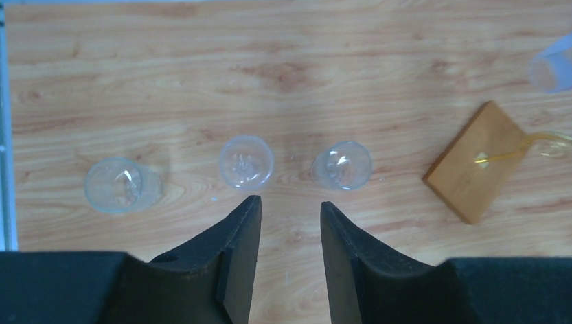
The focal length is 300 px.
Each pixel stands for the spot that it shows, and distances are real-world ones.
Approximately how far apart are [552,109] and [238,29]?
2.122ft

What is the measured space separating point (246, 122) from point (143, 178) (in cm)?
19.3

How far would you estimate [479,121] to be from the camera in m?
0.544

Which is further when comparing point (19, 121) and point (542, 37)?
point (542, 37)

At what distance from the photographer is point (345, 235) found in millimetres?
93

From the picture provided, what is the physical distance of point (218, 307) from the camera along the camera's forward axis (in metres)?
0.066

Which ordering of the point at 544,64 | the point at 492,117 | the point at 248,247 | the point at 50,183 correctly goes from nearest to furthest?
the point at 248,247, the point at 50,183, the point at 492,117, the point at 544,64

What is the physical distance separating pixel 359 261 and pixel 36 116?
56.7cm

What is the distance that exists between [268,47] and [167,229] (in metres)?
0.350

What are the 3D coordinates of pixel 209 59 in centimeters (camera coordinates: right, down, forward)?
(-13.0, -17.4, 50.7)

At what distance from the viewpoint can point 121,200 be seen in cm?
37.5

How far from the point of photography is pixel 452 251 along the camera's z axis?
0.529 m

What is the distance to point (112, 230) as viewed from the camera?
1.488 ft

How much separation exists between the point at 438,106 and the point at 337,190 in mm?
258

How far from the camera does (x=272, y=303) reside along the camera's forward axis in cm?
47.3

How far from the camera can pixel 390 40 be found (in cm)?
56.0

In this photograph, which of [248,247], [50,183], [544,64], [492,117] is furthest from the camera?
[544,64]

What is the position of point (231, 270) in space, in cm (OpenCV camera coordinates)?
(-1.4, 2.8, 7.7)

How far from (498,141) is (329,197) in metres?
0.341

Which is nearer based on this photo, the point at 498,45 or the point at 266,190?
the point at 266,190

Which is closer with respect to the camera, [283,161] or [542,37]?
[283,161]

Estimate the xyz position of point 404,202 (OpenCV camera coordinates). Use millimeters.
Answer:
(212, 72, 525)

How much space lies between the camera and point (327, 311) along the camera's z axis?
1.585 ft
